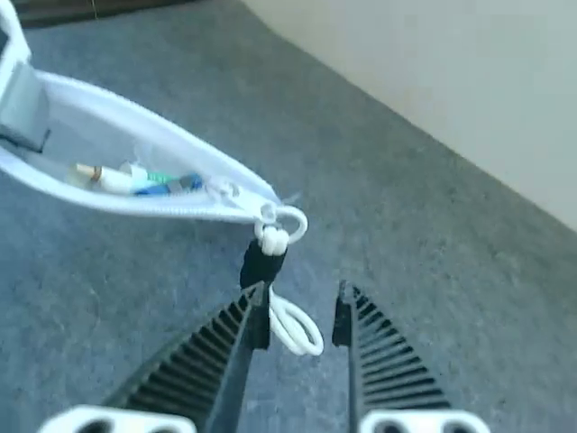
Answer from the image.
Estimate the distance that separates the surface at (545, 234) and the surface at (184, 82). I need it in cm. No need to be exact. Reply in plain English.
roughly 43 cm
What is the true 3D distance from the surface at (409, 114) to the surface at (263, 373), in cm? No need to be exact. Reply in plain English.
37 cm
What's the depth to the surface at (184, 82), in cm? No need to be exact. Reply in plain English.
Looks like 49 cm.
